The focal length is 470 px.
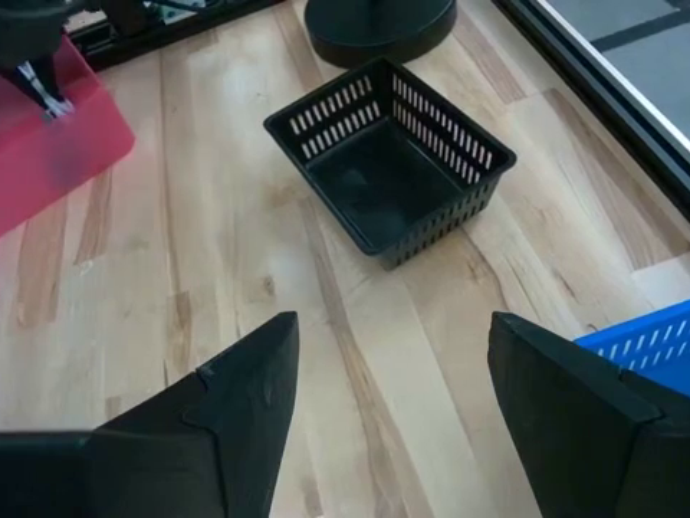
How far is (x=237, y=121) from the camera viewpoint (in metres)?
0.446

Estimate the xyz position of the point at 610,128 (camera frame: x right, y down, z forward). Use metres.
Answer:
(0.197, -0.097, 0.341)

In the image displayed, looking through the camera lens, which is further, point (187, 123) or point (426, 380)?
point (187, 123)

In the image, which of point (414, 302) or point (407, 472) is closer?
point (407, 472)

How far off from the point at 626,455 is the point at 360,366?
238mm

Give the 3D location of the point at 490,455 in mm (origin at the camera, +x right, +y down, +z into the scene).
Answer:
(79, 105, 250)

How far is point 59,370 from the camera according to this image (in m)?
0.343

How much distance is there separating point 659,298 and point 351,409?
194 millimetres

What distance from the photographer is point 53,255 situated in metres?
0.407

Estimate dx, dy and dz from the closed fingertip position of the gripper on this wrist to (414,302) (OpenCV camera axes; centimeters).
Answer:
(3.2, 1.1, 19.8)

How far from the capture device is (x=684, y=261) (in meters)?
0.279

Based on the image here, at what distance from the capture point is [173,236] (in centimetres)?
38.7

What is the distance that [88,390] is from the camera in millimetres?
329

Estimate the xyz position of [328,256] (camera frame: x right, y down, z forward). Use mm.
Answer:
(-12, -2, 342)

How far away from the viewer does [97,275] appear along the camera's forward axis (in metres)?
0.384

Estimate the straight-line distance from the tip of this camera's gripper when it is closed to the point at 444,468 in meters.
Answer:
0.177

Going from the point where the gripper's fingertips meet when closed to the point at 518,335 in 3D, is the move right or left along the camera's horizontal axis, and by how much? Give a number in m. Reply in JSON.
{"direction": "right", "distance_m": 0.020}

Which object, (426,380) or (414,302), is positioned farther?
(414,302)

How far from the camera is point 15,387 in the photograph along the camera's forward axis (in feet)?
1.130

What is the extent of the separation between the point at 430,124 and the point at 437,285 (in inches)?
4.85

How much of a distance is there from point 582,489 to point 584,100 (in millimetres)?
366

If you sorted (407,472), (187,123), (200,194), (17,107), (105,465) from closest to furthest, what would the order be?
1. (105,465)
2. (407,472)
3. (200,194)
4. (187,123)
5. (17,107)

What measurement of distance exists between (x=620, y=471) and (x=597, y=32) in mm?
1882

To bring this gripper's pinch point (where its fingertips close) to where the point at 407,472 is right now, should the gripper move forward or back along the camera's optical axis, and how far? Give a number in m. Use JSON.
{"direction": "forward", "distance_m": 0.147}

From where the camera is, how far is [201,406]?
0.064 meters

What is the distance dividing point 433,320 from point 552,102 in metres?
0.209

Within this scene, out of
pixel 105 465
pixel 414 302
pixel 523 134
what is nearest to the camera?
pixel 105 465
